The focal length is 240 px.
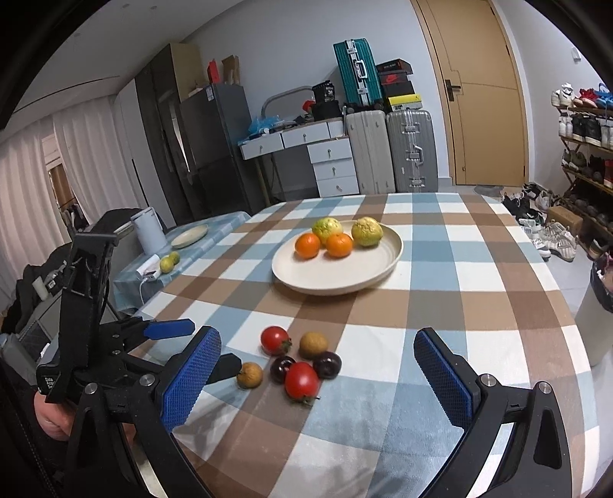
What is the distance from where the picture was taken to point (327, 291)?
0.27 meters

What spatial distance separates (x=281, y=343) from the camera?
220mm

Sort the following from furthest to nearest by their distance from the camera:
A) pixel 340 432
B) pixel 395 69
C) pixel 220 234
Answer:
pixel 395 69 → pixel 220 234 → pixel 340 432

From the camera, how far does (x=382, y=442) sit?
0.13m

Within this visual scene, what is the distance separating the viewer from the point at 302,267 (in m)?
0.37

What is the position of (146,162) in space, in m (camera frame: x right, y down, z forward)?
(-2.257, -1.358, 2.279)

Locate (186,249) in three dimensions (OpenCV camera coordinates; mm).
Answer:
(-539, -61, 859)

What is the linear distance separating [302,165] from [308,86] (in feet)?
2.85

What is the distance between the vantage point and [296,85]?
6.012ft

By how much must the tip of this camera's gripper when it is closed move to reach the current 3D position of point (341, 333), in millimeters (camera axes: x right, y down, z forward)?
(25, 37, 114)

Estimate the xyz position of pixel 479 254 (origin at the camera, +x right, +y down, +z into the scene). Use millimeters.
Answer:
(247, -16, 295)

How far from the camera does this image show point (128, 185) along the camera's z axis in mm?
2536

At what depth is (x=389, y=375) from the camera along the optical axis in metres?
0.18

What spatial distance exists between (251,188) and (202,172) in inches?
23.77

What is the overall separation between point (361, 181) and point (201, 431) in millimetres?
1894

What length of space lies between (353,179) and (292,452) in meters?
1.90

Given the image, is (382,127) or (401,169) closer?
(382,127)

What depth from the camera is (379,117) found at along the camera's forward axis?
4.814 ft

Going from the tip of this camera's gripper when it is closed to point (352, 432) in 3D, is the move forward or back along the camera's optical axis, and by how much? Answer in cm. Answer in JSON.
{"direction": "forward", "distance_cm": 1.9}

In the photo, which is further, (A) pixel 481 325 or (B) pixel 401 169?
(B) pixel 401 169

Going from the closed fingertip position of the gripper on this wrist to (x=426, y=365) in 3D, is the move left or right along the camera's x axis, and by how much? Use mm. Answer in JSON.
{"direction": "right", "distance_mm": 50}

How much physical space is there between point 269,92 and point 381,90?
3.947ft

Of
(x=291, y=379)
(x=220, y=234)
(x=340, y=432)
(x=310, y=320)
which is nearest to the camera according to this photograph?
(x=340, y=432)

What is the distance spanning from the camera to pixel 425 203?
50.6 cm

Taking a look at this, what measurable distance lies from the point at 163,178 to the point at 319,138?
207.5 centimetres

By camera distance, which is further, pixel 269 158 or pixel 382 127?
pixel 269 158

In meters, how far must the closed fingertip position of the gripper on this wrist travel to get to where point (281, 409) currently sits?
0.11
